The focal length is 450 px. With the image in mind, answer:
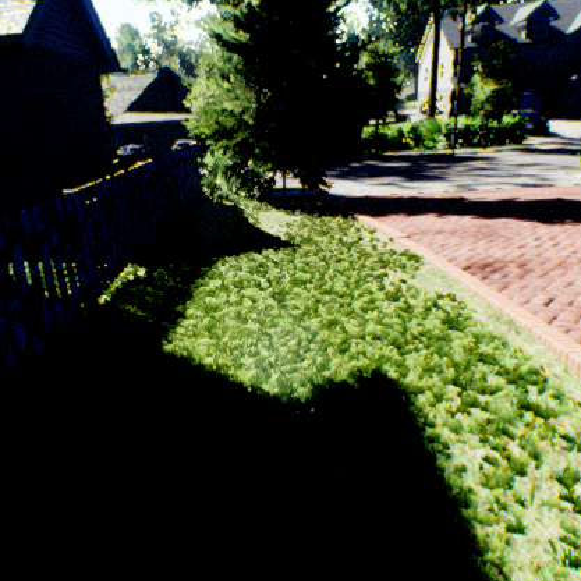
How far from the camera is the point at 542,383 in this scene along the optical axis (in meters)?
3.44

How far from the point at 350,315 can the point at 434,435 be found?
1.74 metres

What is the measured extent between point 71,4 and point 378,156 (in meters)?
22.5

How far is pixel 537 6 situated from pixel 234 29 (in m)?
41.8

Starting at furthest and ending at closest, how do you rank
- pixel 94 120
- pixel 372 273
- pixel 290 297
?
pixel 94 120 → pixel 372 273 → pixel 290 297

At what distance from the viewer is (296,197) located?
57.7 feet

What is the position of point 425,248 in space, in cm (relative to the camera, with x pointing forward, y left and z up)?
(735, -212, 69)

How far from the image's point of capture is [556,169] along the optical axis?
21.6 meters

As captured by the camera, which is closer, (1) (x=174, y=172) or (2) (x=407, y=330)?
(2) (x=407, y=330)

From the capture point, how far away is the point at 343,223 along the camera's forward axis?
10.2 metres

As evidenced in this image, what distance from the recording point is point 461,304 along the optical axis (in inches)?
195

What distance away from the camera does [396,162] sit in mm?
27346

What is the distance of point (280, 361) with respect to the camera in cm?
354

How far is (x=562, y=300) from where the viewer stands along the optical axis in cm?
510

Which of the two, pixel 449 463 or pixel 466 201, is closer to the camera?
pixel 449 463

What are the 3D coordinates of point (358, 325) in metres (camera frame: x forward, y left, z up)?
(4.34, -0.63, -0.32)

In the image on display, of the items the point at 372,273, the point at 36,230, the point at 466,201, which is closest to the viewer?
the point at 36,230

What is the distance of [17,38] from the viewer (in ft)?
23.7

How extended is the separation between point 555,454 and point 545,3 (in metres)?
52.7

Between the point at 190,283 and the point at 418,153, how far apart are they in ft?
91.6

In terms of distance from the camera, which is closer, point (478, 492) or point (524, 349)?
point (478, 492)

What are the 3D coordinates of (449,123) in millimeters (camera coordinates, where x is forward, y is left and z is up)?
(32661, -11229, 12068)

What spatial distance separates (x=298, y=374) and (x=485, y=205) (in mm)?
10617
